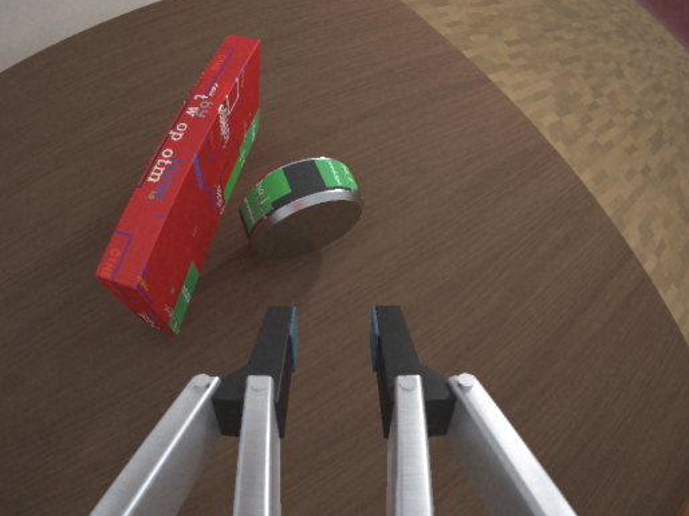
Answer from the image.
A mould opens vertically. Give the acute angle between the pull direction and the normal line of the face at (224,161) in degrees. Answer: 90
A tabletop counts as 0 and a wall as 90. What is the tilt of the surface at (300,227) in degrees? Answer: 90
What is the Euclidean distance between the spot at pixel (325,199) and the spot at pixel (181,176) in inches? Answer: 3
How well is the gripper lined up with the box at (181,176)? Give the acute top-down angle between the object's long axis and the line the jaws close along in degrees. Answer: 77
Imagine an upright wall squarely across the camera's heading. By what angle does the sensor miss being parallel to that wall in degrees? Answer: 64
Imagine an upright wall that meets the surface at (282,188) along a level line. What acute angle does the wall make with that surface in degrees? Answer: 66
